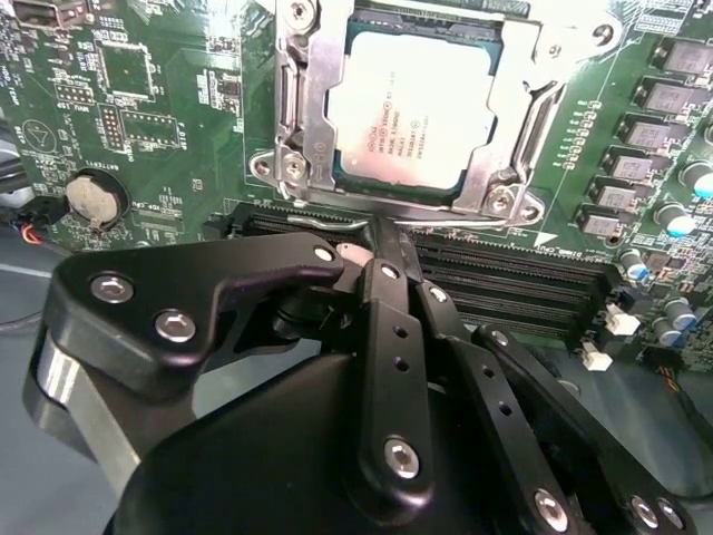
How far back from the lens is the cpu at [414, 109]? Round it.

13 centimeters

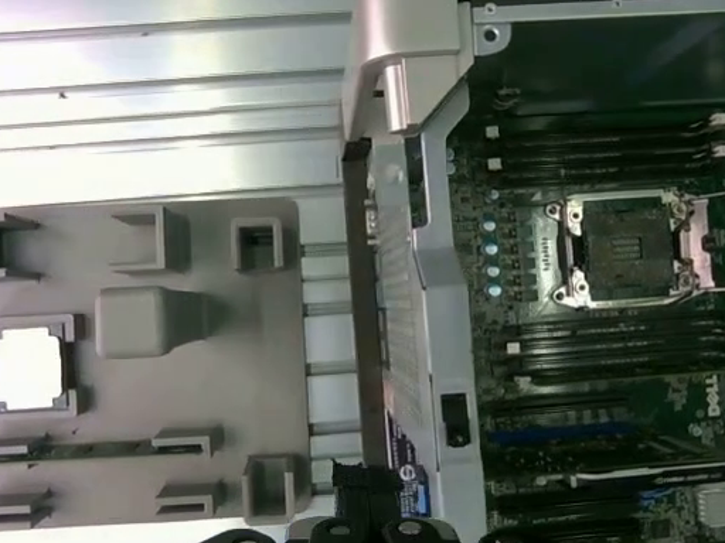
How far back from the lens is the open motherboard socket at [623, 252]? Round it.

37 centimeters

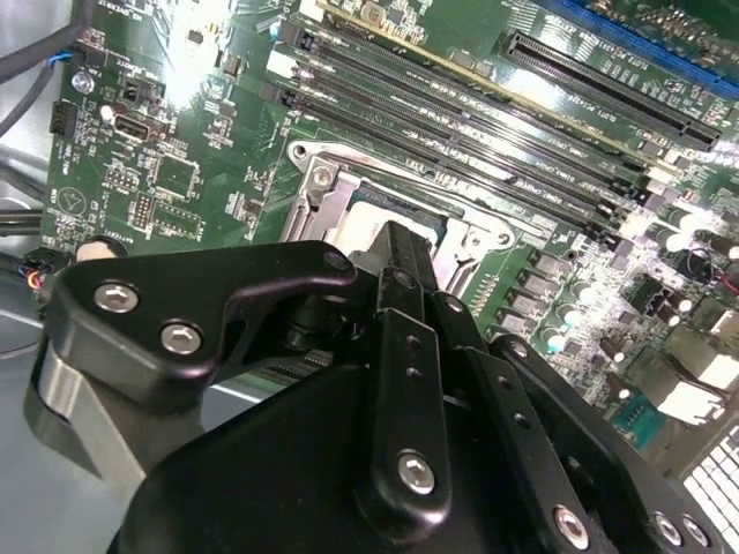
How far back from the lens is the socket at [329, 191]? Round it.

19 centimeters

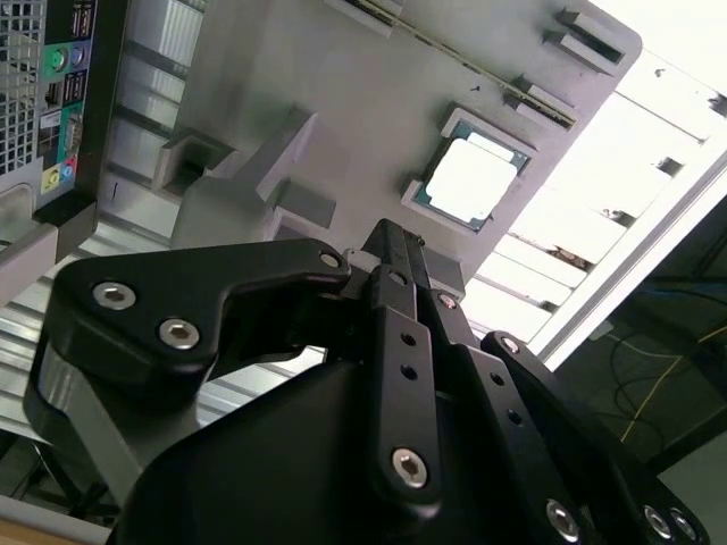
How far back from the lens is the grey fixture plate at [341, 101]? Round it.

26 centimeters

